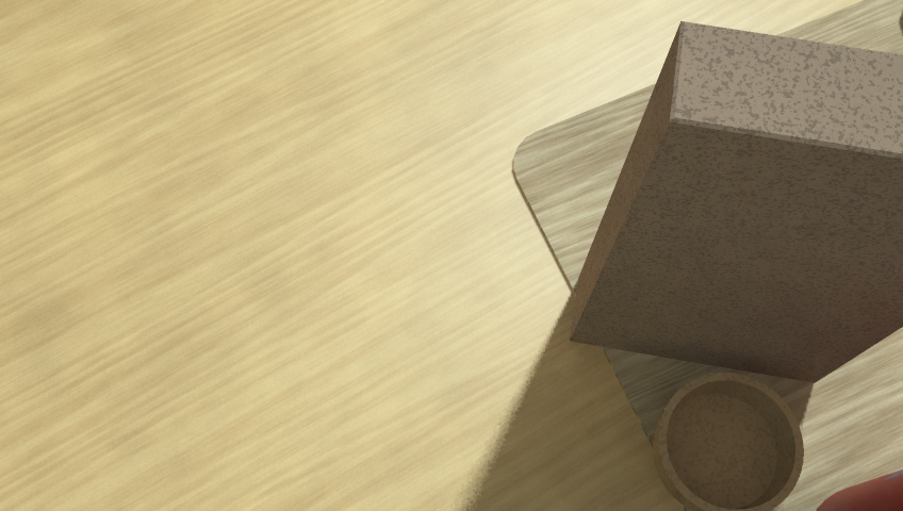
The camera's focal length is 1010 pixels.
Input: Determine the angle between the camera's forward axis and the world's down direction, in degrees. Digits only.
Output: 20
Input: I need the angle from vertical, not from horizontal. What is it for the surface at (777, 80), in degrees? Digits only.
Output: 90
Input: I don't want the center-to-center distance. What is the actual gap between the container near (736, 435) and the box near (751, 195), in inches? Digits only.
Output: 0.3
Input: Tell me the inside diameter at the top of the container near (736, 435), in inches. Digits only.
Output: 1.8
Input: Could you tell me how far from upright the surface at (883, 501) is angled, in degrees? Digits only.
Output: 0
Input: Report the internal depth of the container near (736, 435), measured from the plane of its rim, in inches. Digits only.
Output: 0.6
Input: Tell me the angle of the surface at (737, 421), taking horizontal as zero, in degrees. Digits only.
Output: 0
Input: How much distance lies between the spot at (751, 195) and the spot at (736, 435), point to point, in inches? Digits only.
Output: 6.1
